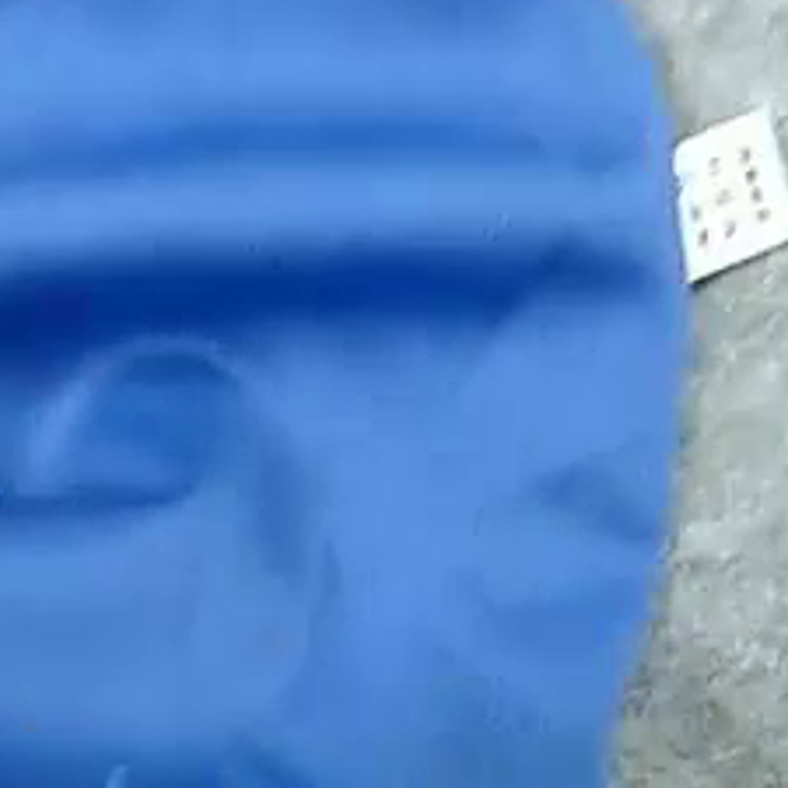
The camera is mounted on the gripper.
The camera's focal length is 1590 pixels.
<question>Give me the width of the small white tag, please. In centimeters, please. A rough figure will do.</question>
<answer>1 cm</answer>
